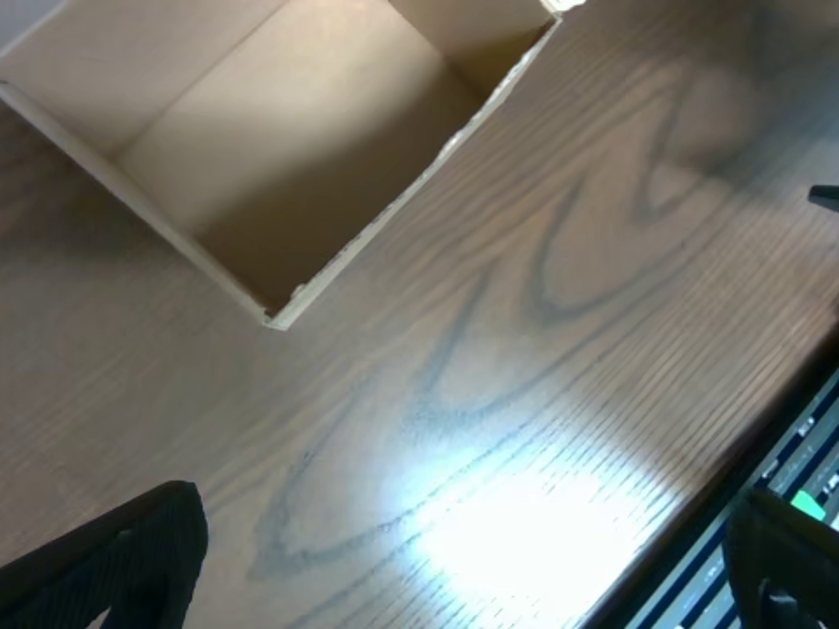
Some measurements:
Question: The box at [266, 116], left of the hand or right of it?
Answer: Left.

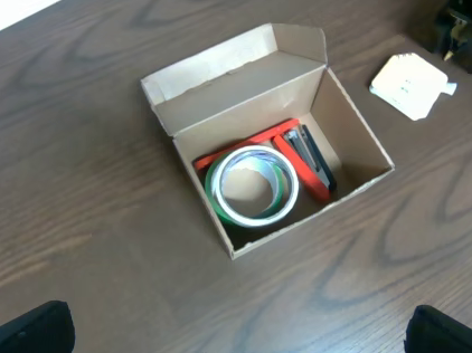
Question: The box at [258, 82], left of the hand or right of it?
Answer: Right.

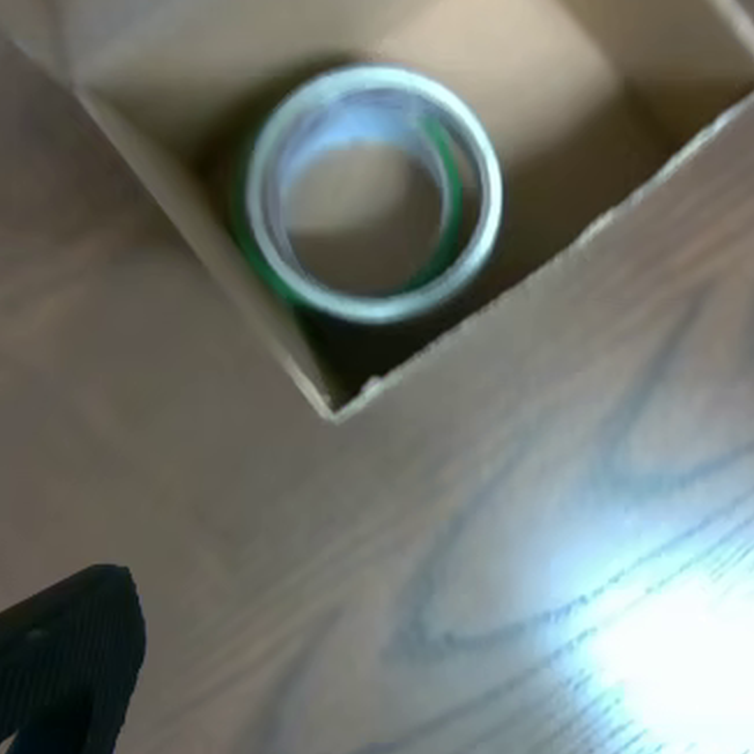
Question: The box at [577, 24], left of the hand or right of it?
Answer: Right.

